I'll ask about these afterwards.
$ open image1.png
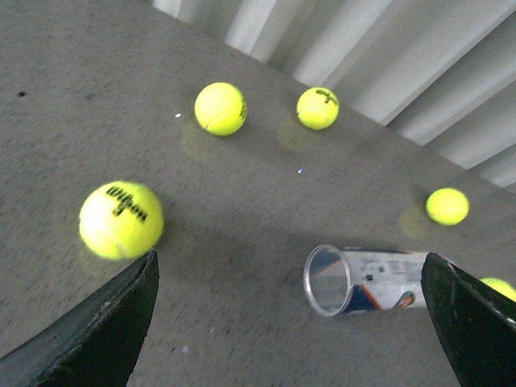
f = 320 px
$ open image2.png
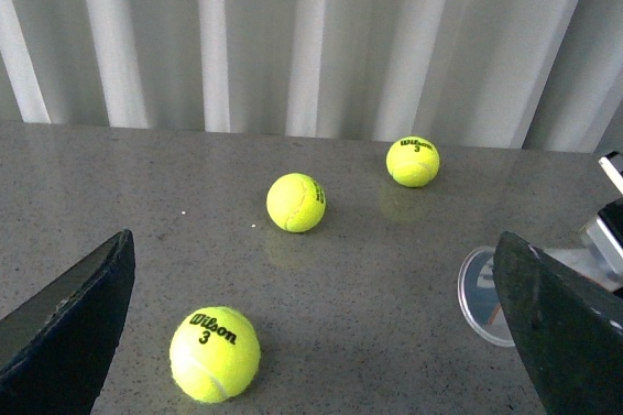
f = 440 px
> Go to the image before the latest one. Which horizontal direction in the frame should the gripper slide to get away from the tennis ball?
right
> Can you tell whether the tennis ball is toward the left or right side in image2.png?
left
